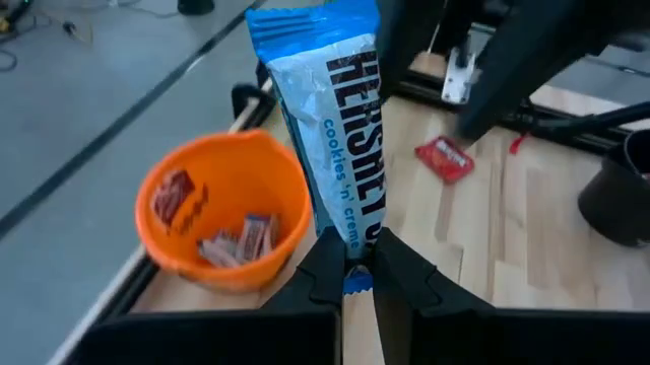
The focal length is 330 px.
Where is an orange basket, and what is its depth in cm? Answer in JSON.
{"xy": [224, 212], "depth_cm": 42.5}
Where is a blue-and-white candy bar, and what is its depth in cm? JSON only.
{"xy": [335, 112], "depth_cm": 8.3}
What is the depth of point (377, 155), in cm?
8.9
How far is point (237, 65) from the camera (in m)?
2.048
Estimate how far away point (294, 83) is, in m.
0.081
